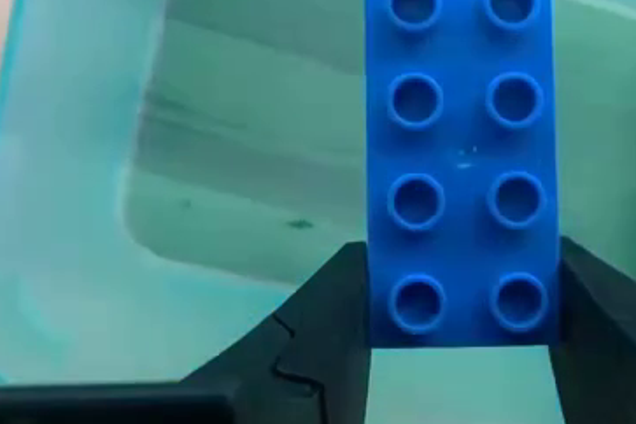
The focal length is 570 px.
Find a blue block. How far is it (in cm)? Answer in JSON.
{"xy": [459, 53], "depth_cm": 9.4}
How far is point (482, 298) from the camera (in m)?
0.091
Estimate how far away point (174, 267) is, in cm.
17.1
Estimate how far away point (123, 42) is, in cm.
16.2
